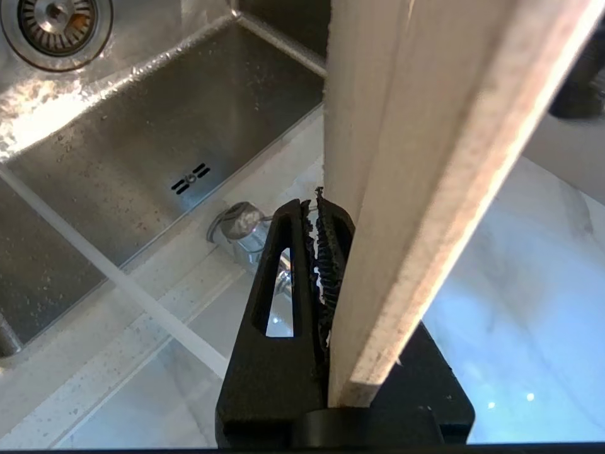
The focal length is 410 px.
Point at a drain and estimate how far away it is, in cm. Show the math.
Location: (55, 29)
Opposite edges: (5, 35), (108, 35)
Apparent size = 108 − 5 = 103 px
Real size ≈ 10.6 cm
Distance = focal length × real size / apparent size = 410 × 10.6 / 103 = 42.2 cm
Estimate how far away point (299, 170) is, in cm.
57.3
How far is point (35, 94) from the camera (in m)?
0.451
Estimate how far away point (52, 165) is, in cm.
46.5
